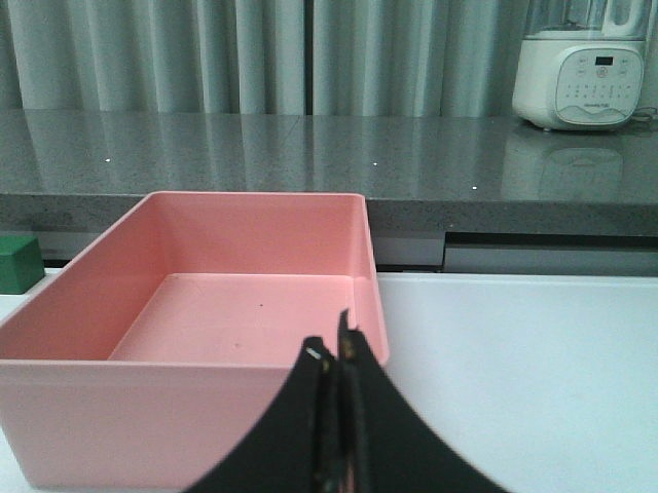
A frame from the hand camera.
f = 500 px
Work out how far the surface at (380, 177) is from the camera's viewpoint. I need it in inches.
Estimated at 26.3 inches.
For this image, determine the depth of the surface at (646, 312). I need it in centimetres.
53.0 centimetres from the camera.
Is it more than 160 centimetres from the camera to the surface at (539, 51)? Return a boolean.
false
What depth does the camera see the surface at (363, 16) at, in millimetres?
Depth: 1098 millimetres.
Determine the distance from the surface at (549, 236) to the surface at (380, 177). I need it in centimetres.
21.7 centimetres
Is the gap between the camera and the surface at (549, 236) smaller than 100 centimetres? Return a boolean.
true
